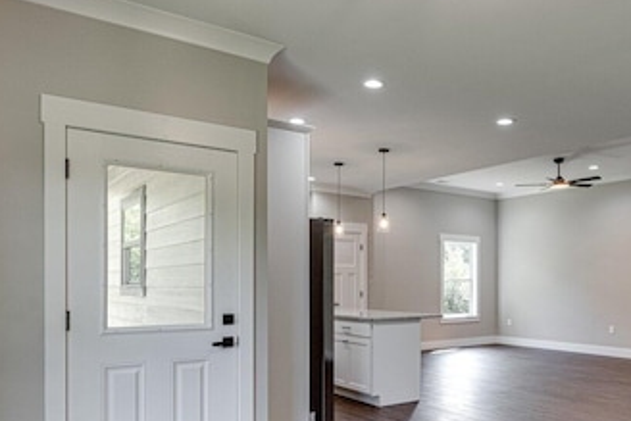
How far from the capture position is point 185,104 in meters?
3.74

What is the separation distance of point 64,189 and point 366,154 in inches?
175

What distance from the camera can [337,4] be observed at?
3423 mm

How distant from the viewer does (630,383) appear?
638 cm

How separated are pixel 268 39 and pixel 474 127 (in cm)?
266

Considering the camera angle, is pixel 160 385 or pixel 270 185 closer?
pixel 160 385

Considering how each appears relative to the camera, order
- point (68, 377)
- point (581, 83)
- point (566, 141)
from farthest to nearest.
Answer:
point (566, 141), point (581, 83), point (68, 377)

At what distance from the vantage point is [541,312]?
10.0m

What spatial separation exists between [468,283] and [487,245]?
2.96ft

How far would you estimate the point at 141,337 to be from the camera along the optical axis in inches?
135

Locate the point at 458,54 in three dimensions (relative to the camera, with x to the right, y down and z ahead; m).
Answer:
(1.00, -1.06, 4.00)

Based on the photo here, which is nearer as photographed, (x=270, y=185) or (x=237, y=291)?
(x=237, y=291)

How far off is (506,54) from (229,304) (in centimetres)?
250

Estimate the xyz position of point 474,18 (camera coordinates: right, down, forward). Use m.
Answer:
(0.96, -1.13, 3.46)

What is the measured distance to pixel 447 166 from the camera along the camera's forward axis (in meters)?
7.77

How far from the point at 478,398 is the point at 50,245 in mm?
4404

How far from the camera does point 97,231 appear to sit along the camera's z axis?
339cm

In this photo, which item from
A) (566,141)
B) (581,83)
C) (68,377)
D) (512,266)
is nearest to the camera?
(68,377)

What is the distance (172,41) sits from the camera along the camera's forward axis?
3753mm

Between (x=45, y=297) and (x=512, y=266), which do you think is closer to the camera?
(x=45, y=297)

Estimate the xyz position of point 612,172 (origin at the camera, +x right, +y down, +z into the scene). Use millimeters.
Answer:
(4655, -632, 8474)

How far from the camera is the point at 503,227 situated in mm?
11184

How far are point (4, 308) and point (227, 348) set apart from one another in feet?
3.80
